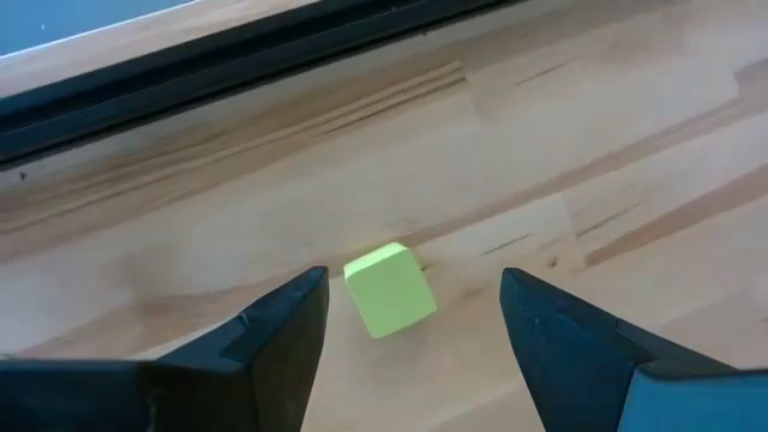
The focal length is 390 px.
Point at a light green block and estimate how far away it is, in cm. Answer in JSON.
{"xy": [393, 298], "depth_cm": 15.9}
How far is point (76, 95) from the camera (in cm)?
15.4
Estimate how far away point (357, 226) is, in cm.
18.5
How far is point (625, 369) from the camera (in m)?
0.061
